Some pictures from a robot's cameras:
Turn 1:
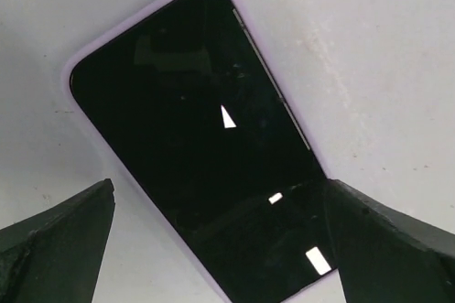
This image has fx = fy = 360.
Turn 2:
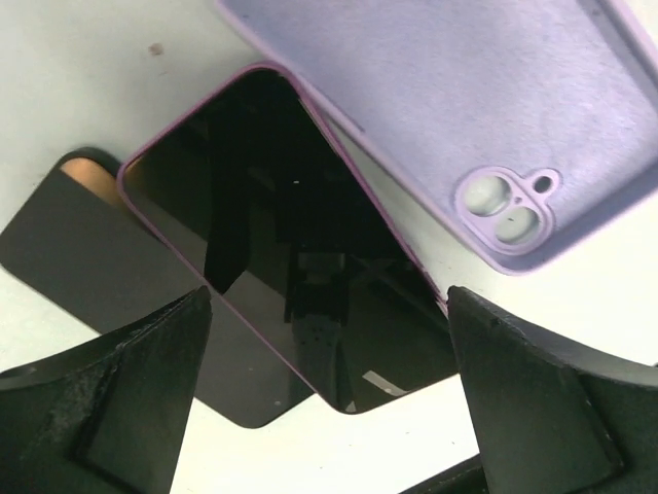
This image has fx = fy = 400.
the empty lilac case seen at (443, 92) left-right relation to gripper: right
